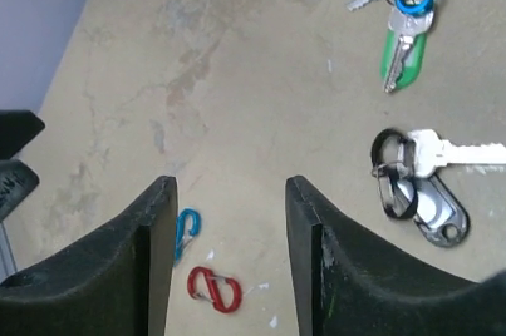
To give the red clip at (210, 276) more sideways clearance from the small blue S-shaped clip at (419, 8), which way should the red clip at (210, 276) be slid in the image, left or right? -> Left.
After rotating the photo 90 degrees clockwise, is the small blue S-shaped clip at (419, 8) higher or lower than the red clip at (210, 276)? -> Lower.
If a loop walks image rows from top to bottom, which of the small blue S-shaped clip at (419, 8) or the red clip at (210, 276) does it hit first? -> The small blue S-shaped clip.
